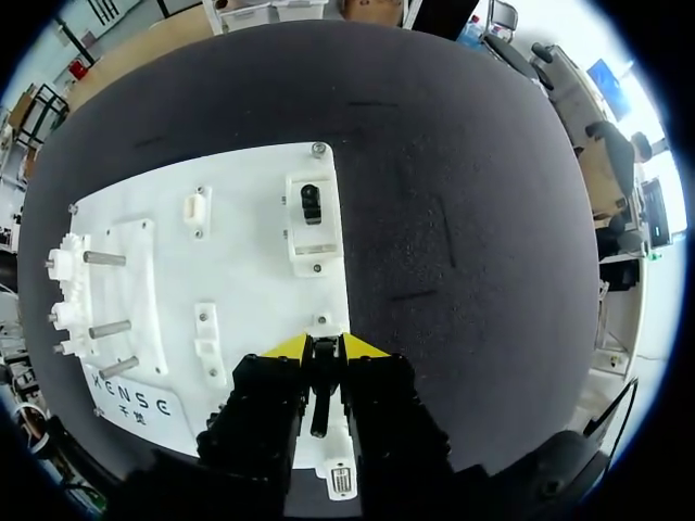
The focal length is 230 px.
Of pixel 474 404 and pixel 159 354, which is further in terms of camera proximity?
pixel 474 404

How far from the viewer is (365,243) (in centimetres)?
15.4

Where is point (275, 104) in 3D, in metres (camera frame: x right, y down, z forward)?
(-0.050, -0.125, 0.159)

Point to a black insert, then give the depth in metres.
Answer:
[312,220], 0.118 metres

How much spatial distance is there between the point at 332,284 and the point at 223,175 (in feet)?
0.351

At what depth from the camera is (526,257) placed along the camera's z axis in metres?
0.167

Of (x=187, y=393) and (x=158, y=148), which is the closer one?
(x=187, y=393)

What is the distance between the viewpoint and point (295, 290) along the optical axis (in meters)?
0.138

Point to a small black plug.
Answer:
[317,394]

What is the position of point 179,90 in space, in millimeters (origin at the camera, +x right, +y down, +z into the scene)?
(-163, -172, 153)

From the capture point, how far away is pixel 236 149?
15.2cm

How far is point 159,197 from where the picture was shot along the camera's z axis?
0.135 m

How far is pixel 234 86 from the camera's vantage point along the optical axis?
0.158m

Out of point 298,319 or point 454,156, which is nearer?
point 298,319

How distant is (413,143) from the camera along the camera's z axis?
0.541 ft

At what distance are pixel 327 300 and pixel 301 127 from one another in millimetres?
129

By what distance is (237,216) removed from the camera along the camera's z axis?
13.9 centimetres

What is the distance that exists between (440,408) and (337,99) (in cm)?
27.7

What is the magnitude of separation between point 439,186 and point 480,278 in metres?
0.082
